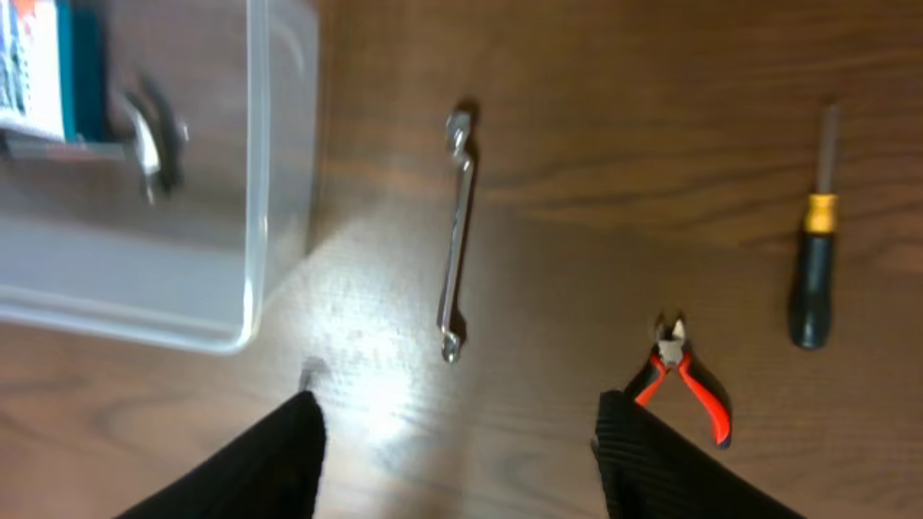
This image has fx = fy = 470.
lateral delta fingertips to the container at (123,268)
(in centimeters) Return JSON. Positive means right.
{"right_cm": -24.2}
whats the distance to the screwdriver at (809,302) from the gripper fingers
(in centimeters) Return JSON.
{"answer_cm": 28.6}
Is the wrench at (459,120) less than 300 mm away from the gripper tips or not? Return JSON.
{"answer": true}
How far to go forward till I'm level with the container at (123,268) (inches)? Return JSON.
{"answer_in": 8.9}
